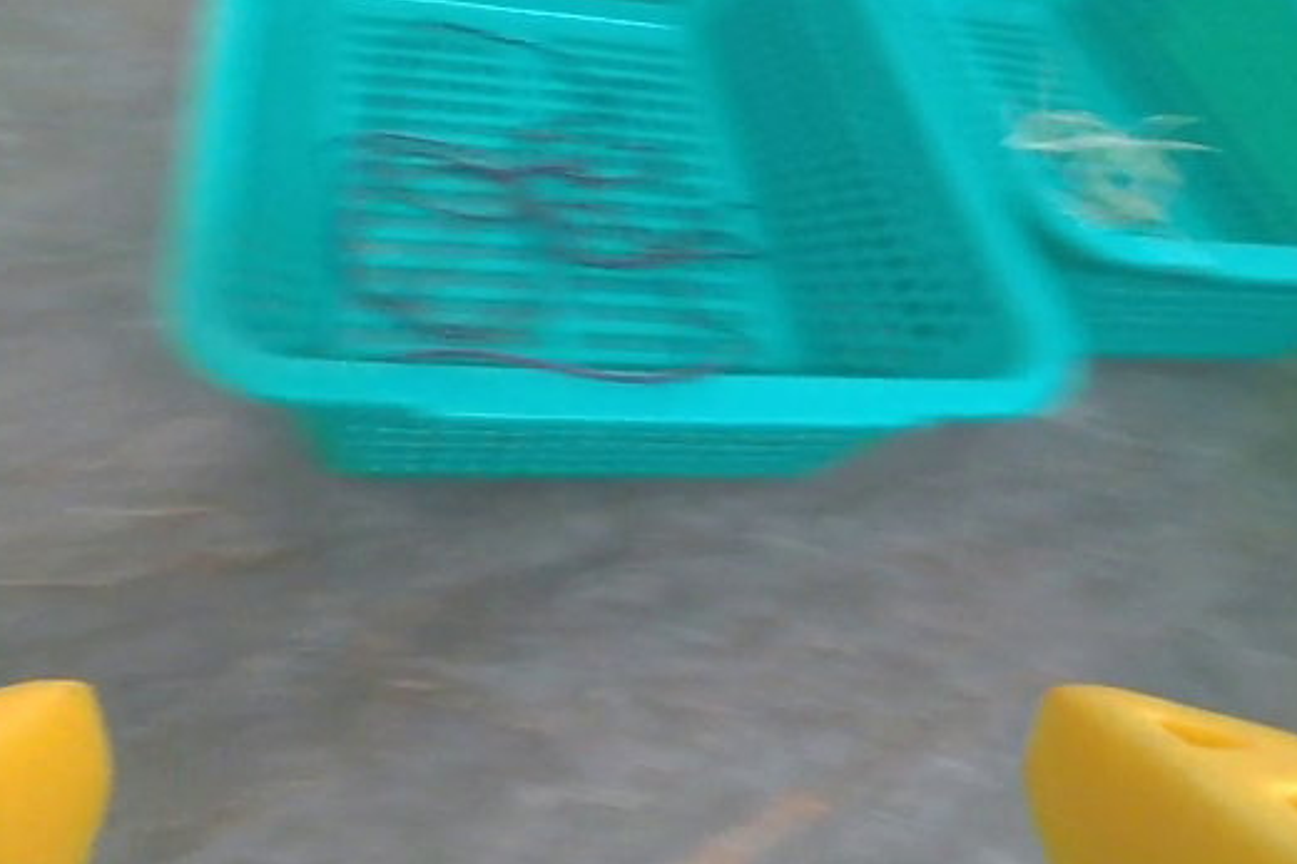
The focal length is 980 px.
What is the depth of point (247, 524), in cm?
32.3
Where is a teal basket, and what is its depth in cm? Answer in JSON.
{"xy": [583, 175], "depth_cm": 44.5}
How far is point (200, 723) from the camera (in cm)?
28.4
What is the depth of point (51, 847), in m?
0.087
